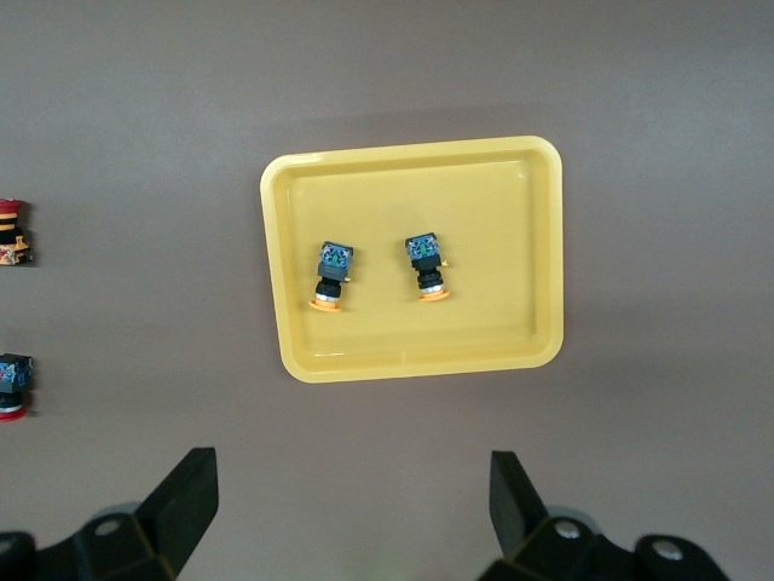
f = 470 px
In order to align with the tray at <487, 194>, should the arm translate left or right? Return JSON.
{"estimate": "right"}
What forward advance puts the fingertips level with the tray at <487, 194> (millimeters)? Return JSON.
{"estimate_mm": 396}
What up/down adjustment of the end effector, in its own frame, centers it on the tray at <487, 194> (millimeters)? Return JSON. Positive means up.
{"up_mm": 129}
